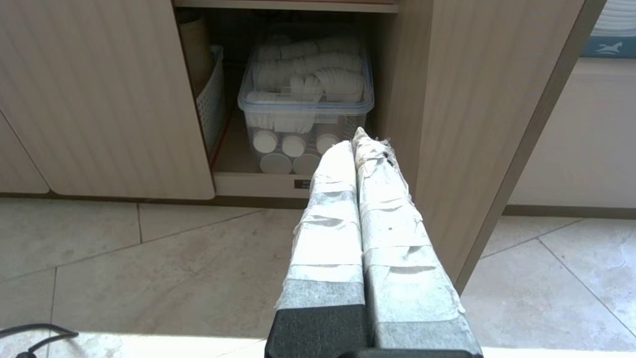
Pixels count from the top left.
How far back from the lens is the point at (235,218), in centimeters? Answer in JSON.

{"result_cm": 101.1}

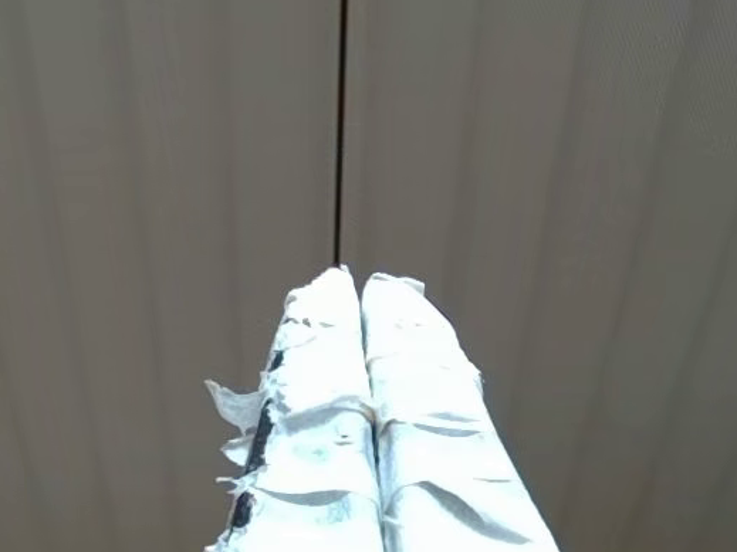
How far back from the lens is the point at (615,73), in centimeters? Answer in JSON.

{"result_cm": 42.8}

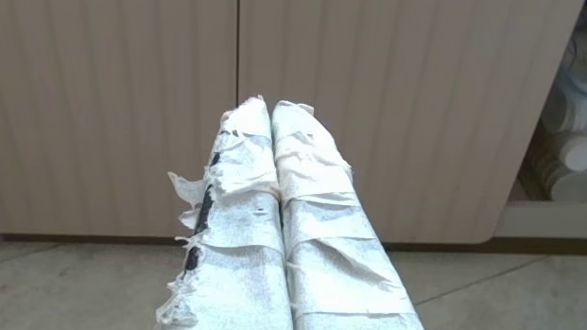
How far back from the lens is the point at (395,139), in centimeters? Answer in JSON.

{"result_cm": 90.3}

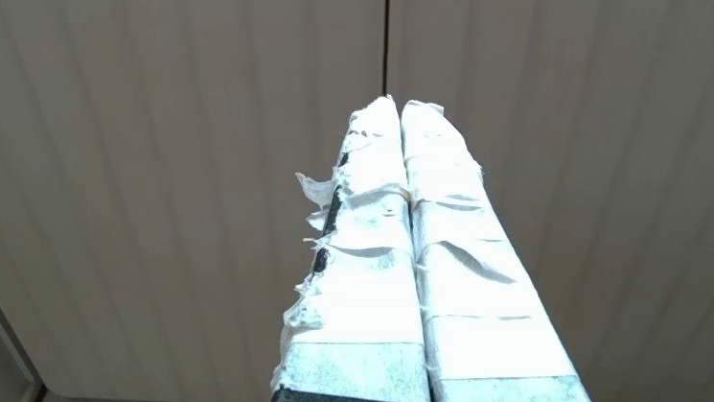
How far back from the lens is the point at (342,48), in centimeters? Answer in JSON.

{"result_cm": 44.4}

